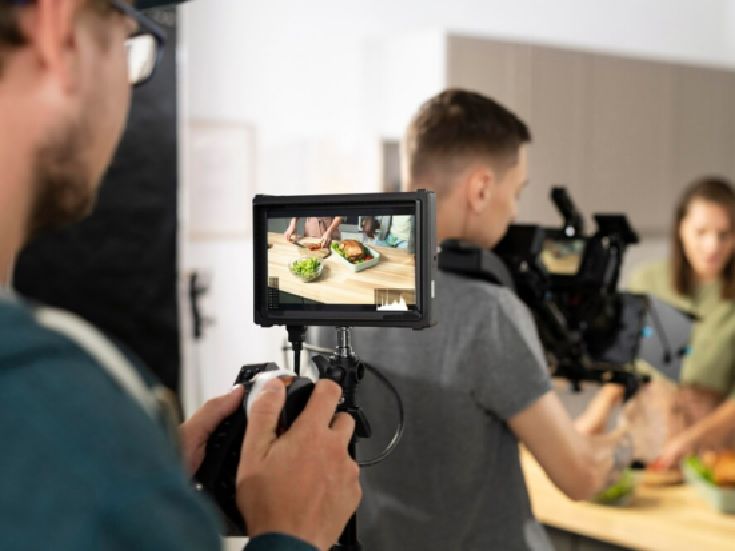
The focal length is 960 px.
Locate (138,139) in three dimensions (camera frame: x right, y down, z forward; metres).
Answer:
(-0.64, -0.38, 2.67)

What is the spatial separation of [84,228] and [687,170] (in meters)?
2.38

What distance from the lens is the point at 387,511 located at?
1.00 metres

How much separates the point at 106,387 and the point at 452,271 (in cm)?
69

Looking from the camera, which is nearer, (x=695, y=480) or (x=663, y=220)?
(x=695, y=480)

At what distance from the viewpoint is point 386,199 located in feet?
2.28

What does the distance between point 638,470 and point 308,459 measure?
1.61 m

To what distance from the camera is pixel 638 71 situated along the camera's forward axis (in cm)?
350

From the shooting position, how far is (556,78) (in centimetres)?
321

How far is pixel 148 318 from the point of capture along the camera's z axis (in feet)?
8.83

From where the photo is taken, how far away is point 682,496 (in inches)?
81.9

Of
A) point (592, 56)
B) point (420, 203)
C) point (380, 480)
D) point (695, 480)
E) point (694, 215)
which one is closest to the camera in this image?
point (420, 203)

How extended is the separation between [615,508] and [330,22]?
1.91 m

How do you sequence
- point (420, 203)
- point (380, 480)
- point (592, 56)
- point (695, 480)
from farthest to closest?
point (592, 56) → point (695, 480) → point (380, 480) → point (420, 203)

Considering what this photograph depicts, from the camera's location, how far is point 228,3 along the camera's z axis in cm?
298

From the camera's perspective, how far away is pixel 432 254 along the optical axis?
2.29 feet

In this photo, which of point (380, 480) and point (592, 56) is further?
point (592, 56)

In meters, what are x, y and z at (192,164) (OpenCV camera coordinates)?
(-0.54, -0.34, 2.94)

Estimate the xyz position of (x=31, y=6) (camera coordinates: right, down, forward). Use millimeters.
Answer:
(-151, -121, 430)

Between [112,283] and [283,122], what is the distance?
32.4 inches

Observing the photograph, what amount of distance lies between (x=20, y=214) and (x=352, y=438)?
0.30m

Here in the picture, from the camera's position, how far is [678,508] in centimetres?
199
